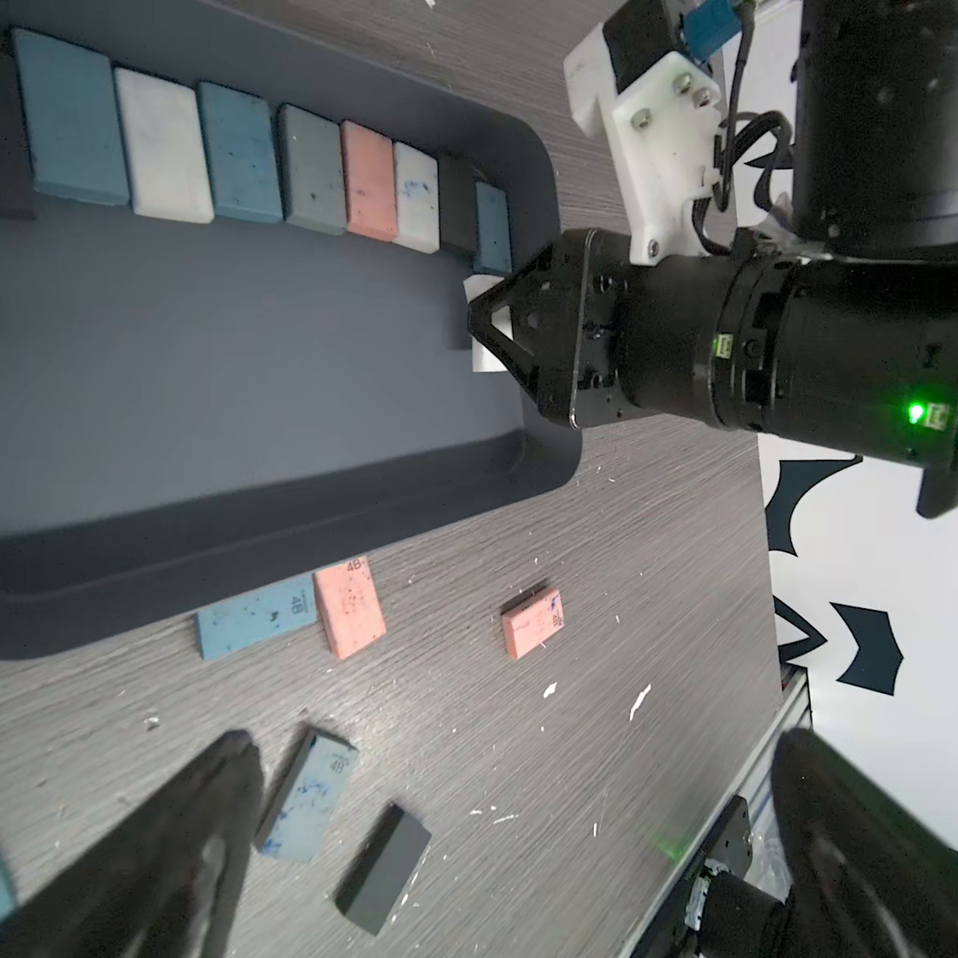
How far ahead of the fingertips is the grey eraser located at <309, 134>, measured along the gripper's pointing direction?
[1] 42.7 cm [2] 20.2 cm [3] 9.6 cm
2
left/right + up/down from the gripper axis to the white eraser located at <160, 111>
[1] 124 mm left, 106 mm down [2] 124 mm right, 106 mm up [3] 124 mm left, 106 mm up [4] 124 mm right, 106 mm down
3
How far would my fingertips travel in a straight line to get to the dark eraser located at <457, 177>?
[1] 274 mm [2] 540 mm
1
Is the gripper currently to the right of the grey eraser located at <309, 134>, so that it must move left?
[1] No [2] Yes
2
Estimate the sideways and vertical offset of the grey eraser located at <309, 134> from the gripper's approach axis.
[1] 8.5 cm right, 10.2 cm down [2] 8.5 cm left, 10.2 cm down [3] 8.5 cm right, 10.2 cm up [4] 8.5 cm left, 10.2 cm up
4
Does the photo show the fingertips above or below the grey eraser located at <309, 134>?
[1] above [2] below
2
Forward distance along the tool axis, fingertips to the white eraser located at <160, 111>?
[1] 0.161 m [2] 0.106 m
1
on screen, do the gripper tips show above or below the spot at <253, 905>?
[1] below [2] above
2
